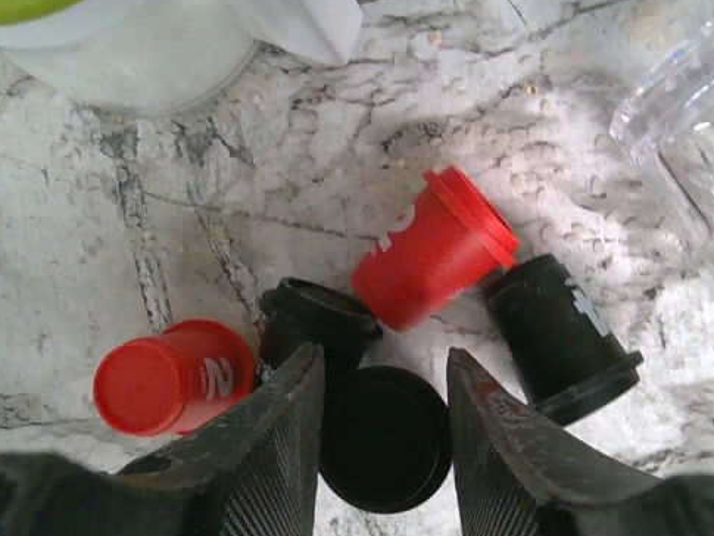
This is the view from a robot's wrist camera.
[request] How far is the point at (24, 430) located from the point at (105, 67) in centimeters?
[reply] 12.2 cm
[request] How far back from the lens is the point at (24, 430) in centimeters?
[reply] 19.7 cm
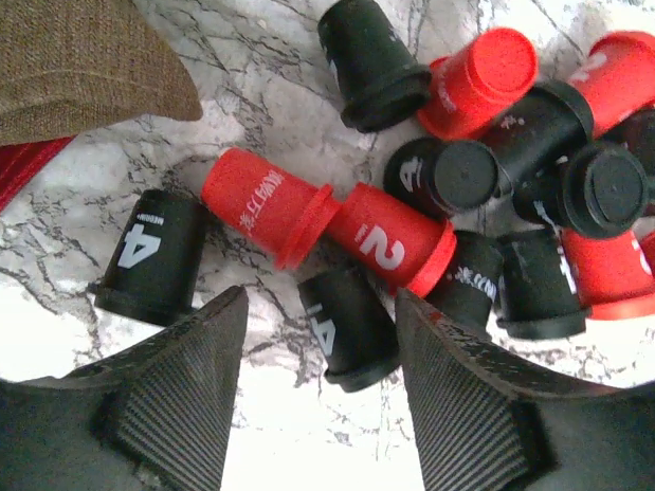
[request] How far is the point at (23, 196) located from the point at (491, 273) in centimeters?
[reply] 17.6 cm
[request] How far back from the lens is the point at (571, 98) in centimeters?
[reply] 15.5 cm
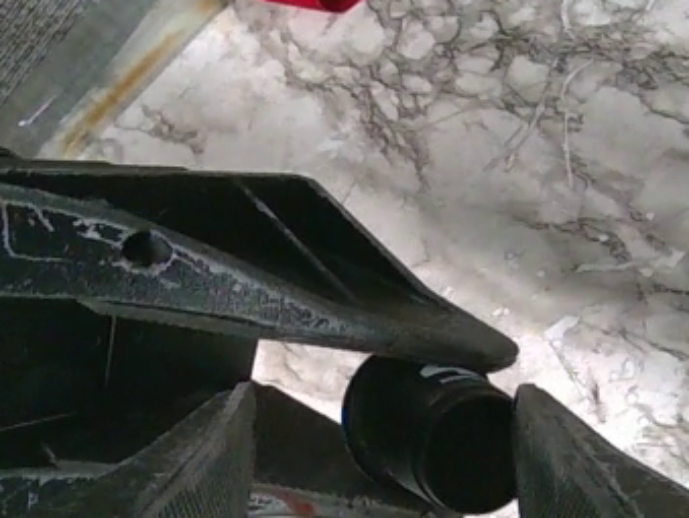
[request] How far is the point at (74, 441) located from the point at (320, 391) in centimeters?
[reply] 25.8 cm
[request] How far back from the lens is the point at (452, 423) in centimeters?
[reply] 14.7 cm
